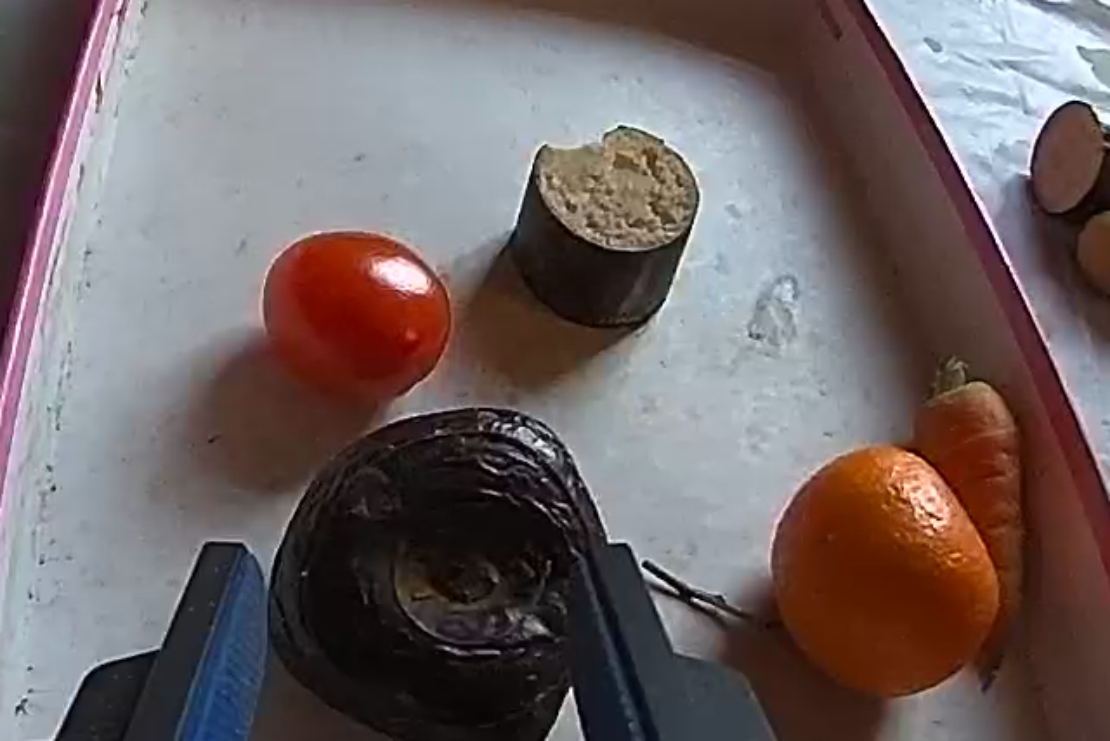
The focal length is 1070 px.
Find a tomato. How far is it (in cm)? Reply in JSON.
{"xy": [354, 309], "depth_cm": 16.6}
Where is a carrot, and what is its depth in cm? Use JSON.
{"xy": [972, 443], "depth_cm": 18.5}
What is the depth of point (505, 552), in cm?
13.9
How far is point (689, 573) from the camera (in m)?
0.174
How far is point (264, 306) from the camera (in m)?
0.190
